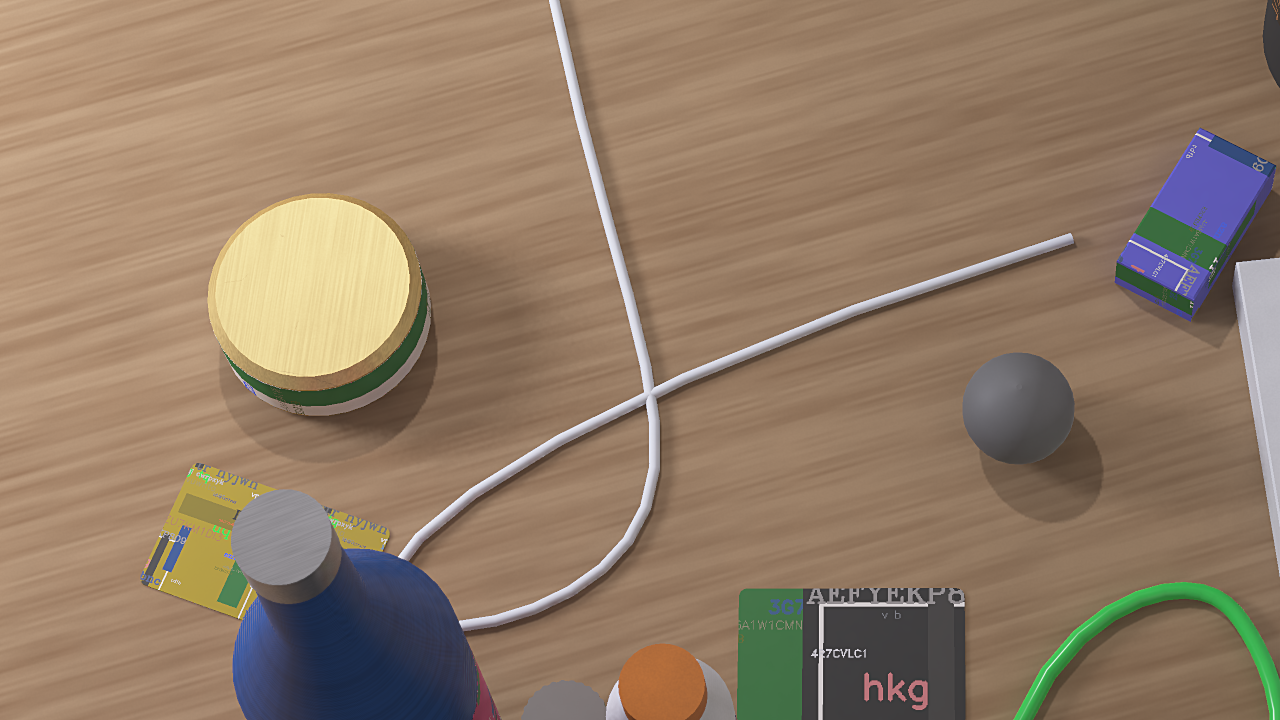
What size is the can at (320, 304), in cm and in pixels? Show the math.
Physical size ≈ 8.9 cm
Opposite edges: (271, 205), (370, 403)
Size in the image = √((370 - 271)² + (403 - 205)²) = 221 px
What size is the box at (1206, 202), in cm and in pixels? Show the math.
Physical size ≈ 7.0 cm
Opposite edges: (1148, 299), (1240, 148)
Size in the image = √((1240 - 1148)² + (299 - 148)²) = 177 px
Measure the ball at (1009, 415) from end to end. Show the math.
Physical size ≈ 4.2 cm
Opposite edges: (978, 447), (1057, 368)
Size in the image = √((1057 - 978)² + (447 - 368)²) = 112 px
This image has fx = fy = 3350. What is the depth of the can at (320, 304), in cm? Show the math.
Depth = focal length · physical size / size in the image = 3350 · 8.9 / 221 = 134.9 cm
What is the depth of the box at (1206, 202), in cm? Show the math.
Depth = focal length · physical size / size in the image = 3350 · 7.0 / 177 = 132.5 cm
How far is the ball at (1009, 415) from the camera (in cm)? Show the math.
Depth = focal length · physical size / size in the image = 3350 · 4.2 / 112 = 125.6 cm
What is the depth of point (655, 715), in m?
1.149
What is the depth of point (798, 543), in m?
1.290
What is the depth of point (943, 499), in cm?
129.1
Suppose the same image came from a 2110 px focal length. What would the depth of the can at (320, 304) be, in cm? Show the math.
Depth = focal length · physical size / size in the image = 2110 · 8.9 / 221 = 85.0 cm
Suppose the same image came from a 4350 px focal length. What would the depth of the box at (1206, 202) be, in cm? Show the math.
Depth = focal length · physical size / size in the image = 4350 · 7.0 / 177 = 172.0 cm
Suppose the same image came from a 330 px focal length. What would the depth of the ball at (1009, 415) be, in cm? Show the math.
Depth = focal length · physical size / size in the image = 330 · 4.2 / 112 = 12.4 cm
